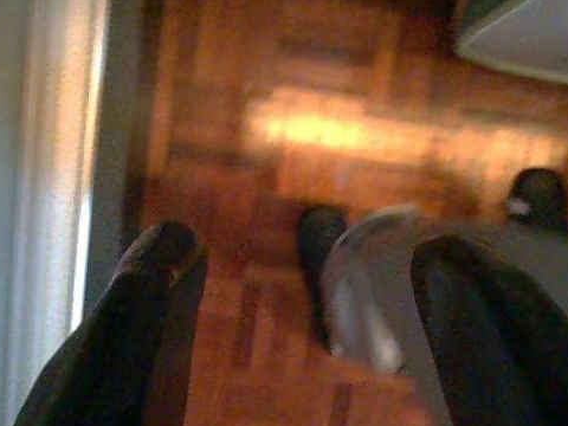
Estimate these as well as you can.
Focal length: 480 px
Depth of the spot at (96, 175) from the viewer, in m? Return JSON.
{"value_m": 0.480}
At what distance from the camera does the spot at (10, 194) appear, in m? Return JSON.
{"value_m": 0.427}
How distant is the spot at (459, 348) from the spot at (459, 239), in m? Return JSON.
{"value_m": 0.022}
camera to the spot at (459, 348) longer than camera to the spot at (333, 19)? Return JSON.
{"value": false}
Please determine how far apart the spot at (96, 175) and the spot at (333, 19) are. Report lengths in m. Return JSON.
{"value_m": 0.335}
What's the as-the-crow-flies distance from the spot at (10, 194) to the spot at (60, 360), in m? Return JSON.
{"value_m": 0.426}
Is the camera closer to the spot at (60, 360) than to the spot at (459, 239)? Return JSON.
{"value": true}
